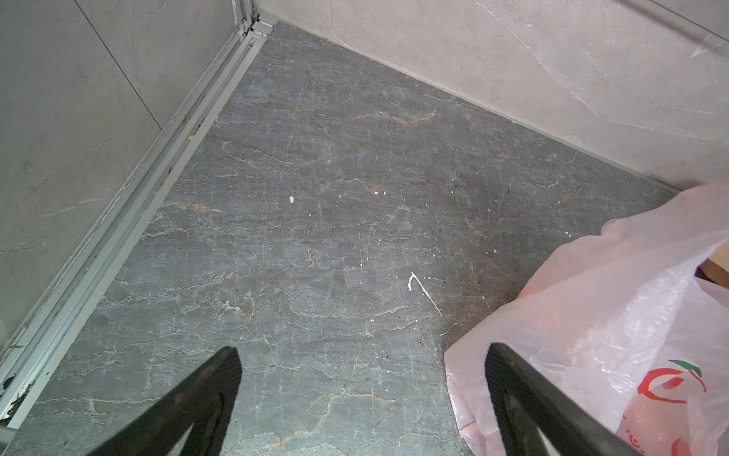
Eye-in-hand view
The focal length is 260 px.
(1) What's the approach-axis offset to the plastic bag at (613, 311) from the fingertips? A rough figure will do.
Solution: 6 centimeters
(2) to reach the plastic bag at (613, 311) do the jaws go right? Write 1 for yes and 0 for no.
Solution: 1
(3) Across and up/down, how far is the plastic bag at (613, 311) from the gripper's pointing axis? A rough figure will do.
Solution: right: 16 centimeters, down: 4 centimeters
